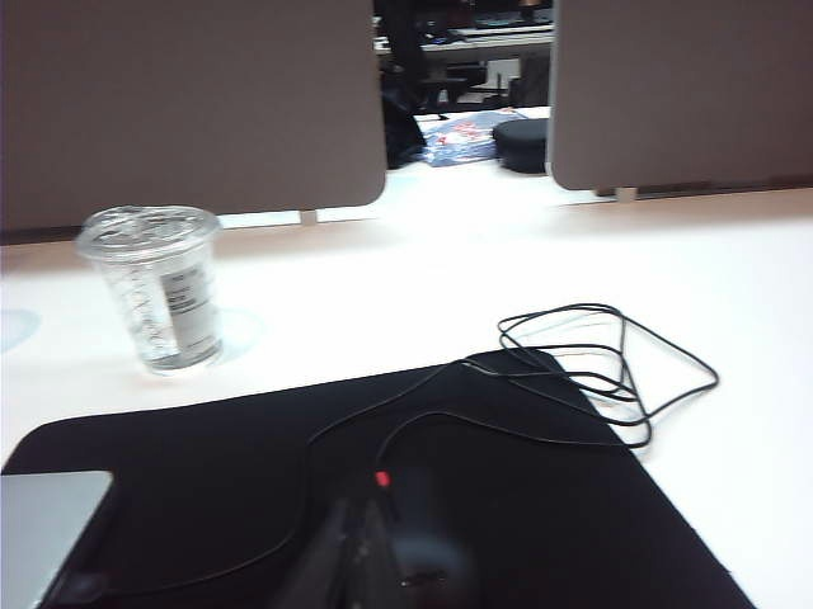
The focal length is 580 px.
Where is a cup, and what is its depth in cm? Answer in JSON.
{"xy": [150, 253], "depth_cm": 37.2}
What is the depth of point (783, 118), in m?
0.692
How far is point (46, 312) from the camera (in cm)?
53.7
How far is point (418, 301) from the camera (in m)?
0.519
